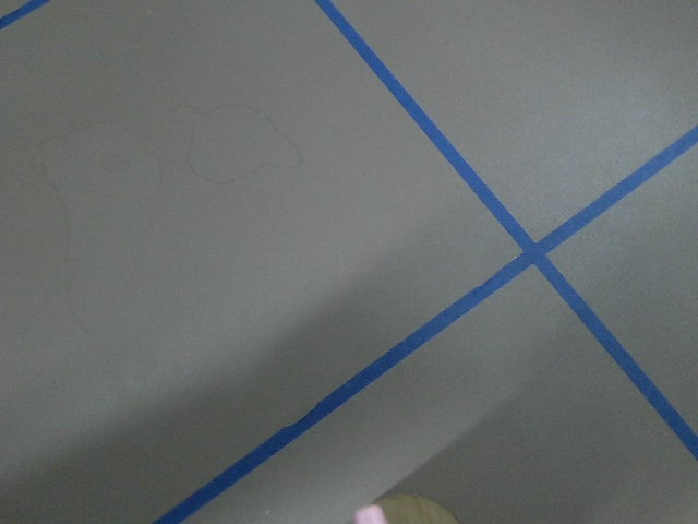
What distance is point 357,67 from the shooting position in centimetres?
38.8

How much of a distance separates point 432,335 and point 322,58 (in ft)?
0.74

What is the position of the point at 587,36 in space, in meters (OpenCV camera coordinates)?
(0.181, -0.171, 0.385)

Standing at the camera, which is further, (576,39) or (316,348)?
(576,39)

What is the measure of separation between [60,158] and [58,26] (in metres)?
0.12

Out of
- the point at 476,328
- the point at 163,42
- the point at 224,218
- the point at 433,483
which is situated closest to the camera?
the point at 433,483

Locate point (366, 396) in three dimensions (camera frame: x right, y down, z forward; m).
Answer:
(0.011, 0.090, 0.333)

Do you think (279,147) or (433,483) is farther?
(279,147)

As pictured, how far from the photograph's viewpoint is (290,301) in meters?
0.35

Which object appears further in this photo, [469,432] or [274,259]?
[274,259]

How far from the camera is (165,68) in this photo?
39.4 centimetres

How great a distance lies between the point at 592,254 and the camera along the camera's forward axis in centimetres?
34.7

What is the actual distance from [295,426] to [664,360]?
0.806 feet

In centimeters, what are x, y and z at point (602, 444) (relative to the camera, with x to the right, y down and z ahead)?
(16.0, 11.7, 32.0)

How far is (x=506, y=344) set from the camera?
0.34m

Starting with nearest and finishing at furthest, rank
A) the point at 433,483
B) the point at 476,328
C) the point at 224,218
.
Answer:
1. the point at 433,483
2. the point at 476,328
3. the point at 224,218

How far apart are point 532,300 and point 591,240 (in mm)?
60

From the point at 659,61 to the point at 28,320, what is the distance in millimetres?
497

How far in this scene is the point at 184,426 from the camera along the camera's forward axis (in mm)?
333

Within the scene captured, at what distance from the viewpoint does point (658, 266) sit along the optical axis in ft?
1.13

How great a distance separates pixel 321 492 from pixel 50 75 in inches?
14.69

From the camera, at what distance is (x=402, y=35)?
392 mm

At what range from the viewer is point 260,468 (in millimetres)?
325
